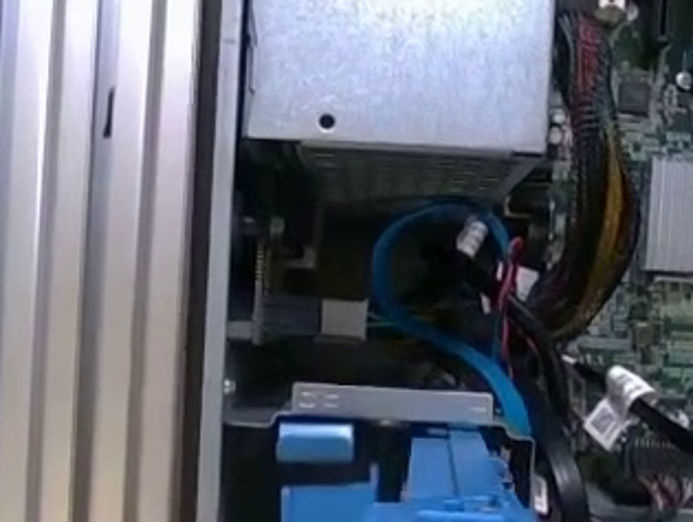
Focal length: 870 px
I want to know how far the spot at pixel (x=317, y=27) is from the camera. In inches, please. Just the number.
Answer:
7.2
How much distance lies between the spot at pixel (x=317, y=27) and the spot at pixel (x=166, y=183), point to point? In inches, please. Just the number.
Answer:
7.1
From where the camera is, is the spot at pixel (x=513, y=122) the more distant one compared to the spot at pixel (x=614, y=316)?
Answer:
No.
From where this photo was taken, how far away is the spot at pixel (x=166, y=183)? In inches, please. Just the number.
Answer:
13.8
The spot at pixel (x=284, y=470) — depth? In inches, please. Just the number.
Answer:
7.3
